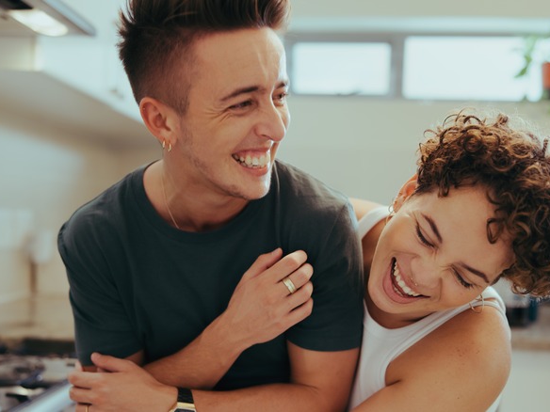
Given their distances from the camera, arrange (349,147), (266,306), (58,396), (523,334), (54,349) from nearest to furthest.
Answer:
(266,306) → (58,396) → (54,349) → (523,334) → (349,147)

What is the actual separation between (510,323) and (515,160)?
149 cm

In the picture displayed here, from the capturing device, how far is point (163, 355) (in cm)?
125

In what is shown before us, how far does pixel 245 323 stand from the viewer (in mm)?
1098

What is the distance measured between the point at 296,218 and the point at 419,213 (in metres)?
0.21

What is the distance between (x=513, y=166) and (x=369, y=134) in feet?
6.04

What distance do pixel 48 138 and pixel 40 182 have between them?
6.5 inches

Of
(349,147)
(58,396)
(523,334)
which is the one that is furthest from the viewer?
(349,147)

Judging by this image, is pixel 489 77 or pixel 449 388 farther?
pixel 489 77

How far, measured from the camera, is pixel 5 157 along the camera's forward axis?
2.15m

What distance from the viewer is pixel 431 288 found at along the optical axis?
108cm

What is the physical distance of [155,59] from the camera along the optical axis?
1.11 m

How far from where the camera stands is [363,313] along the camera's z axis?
48.4 inches

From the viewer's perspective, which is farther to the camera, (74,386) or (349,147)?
(349,147)

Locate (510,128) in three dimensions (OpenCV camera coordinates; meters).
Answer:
(0.40, -0.13, 1.12)

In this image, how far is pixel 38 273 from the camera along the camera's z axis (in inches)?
96.1

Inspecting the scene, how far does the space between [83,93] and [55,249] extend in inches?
37.0

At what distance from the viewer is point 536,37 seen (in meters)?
2.79

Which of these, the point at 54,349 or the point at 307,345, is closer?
the point at 307,345

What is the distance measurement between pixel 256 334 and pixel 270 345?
0.39 feet

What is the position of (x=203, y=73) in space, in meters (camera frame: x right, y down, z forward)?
(-0.11, -0.21, 1.04)

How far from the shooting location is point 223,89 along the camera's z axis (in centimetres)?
102

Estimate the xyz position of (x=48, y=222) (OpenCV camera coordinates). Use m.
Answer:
(-0.87, 0.06, 2.49)
